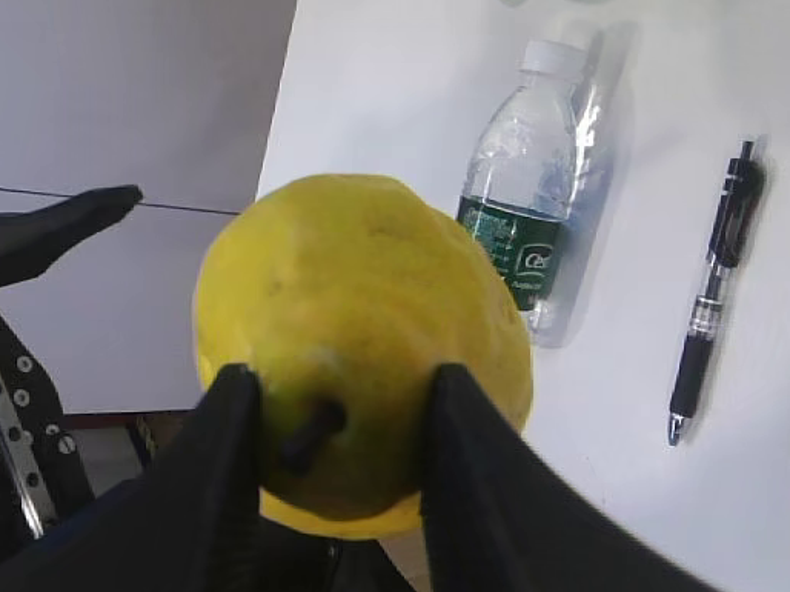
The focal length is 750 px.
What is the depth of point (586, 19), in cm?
45.4
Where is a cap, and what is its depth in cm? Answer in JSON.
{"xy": [549, 57], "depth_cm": 42.8}
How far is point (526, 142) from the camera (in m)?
0.432
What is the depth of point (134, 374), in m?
1.364
